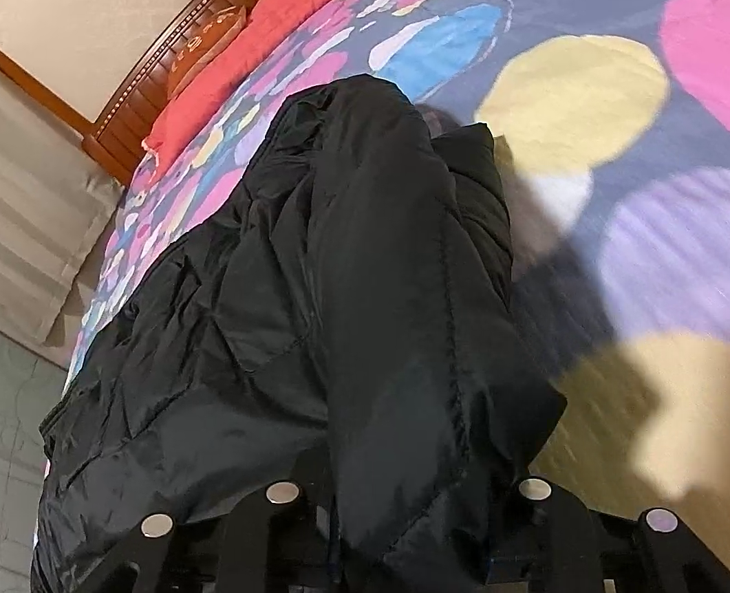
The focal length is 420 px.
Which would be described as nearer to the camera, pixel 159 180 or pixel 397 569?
pixel 397 569

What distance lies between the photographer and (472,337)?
84mm

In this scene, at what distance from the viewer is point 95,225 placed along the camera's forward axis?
1.755m

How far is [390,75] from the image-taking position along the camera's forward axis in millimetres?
328

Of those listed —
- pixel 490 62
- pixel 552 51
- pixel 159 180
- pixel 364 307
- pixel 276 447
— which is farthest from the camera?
pixel 159 180

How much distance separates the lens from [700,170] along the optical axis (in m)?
0.108

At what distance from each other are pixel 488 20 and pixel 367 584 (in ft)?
1.132

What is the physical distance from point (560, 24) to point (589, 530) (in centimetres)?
26.6

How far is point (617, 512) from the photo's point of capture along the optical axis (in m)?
0.087

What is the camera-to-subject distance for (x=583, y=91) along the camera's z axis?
6.44 inches

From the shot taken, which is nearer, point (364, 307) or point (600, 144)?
point (364, 307)

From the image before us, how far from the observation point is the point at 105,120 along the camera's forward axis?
1498 millimetres

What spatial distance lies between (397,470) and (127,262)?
0.970 metres

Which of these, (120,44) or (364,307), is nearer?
(364,307)

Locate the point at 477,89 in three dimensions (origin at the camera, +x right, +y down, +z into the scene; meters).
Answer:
(0.064, -0.123, 0.223)

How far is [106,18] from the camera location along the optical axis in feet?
4.090

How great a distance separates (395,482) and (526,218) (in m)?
0.121

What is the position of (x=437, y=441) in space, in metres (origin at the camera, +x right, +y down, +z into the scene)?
(0.013, 0.027, 0.073)

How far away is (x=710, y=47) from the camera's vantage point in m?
0.118

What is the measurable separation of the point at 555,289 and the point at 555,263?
0.011 metres

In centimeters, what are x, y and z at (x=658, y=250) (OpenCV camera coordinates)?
(9.3, -1.6, 11.1)

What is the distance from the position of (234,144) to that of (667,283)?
2.036 feet

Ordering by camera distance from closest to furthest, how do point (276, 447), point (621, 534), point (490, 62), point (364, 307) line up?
point (621, 534) < point (364, 307) < point (276, 447) < point (490, 62)
